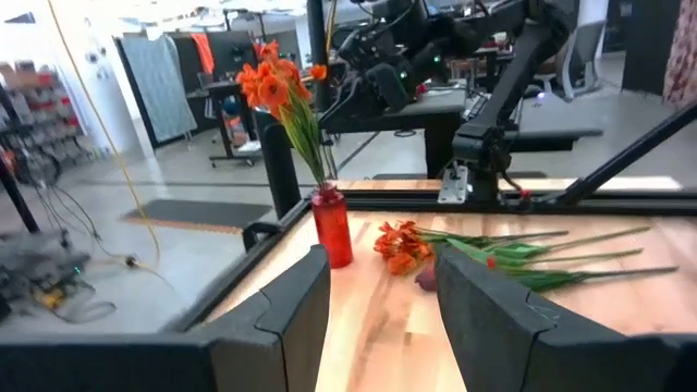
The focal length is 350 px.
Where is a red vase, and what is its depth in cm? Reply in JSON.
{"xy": [328, 201], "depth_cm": 53.2}
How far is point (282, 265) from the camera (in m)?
0.592
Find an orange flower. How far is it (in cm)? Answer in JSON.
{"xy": [272, 87], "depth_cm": 40.1}
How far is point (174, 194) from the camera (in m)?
3.669
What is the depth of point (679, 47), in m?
4.496
